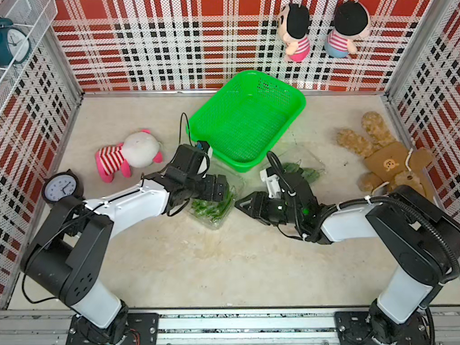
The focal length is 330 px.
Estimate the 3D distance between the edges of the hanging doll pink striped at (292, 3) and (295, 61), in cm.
17.1
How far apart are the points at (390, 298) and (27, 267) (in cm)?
61.6
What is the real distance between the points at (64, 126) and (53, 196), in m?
0.340
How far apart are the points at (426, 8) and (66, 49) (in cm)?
116.4
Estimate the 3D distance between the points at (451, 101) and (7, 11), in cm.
123.4
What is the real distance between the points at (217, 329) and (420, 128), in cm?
89.1
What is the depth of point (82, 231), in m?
0.503
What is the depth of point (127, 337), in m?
0.738
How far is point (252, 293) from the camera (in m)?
0.809
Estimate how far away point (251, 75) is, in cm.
117.5
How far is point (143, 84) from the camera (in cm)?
127.1
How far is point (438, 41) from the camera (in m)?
1.019
